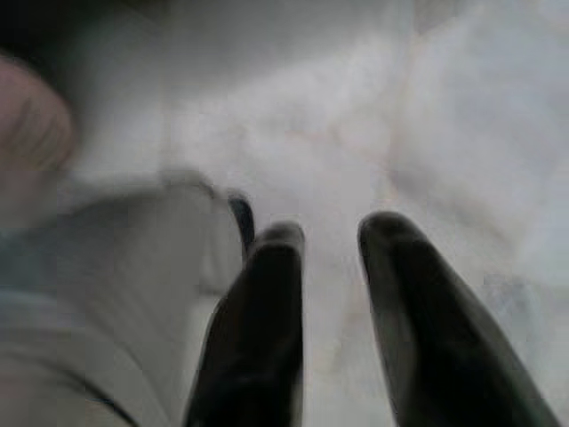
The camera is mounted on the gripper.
Question: How far does the camera sit from pixel (444, 149)? (Unit: centimeters)
Answer: 61.2

Question: How far from pixel (276, 159) is pixel (436, 99)? (Unit: centimeters)
Answer: 28.8

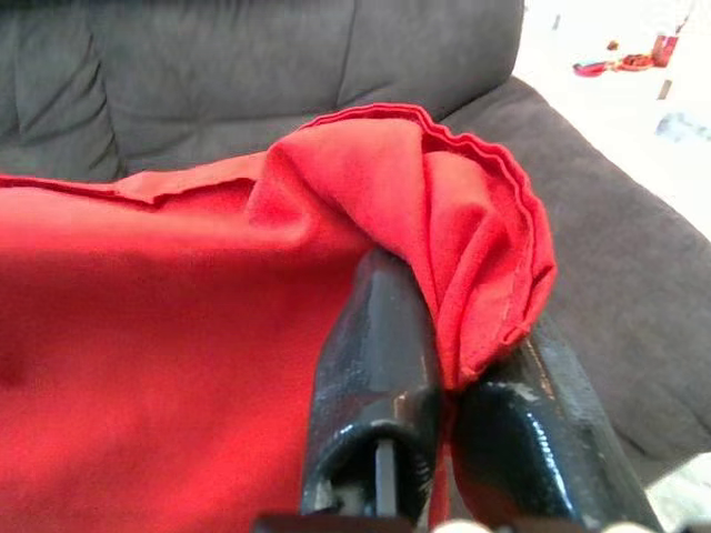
Question: How far does the camera sit from pixel (179, 374)? (Unit: centimeters)
Answer: 11.0

Question: How far from pixel (182, 227) is pixel (630, 272)? (Unit: centimeters)
Answer: 48.3

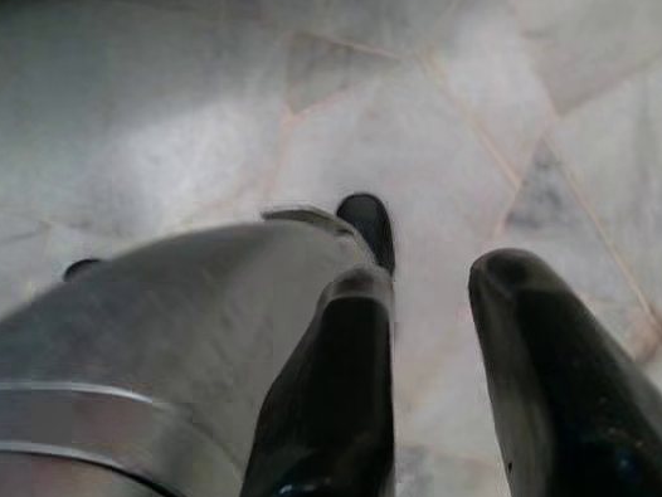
Question: How far does the camera sit from pixel (661, 167)? (Unit: centimeters)
Answer: 61.9

Question: How far from pixel (11, 227) is pixel (661, 167)? (Unit: centimeters)
Answer: 80.6

